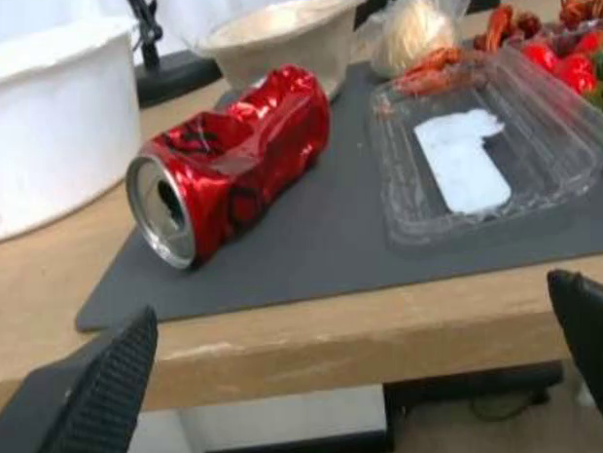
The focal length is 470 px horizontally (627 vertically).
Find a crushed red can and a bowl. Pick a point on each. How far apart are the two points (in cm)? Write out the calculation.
Crushed red can: pixel (201, 181), depth ≈ 25.7 cm
Bowl: pixel (305, 32), depth ≈ 38.4 cm
Gap in the image plane ≈ 12.1 cm
Depth gap = 38.4 - 25.7 = 12.7 cm
Total distance = √(gap in the image plane² + depth gap²) = √(12.1² + 12.7²) = 17.5 cm
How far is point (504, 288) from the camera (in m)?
0.214
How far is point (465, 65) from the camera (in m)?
0.392
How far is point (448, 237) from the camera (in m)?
0.241
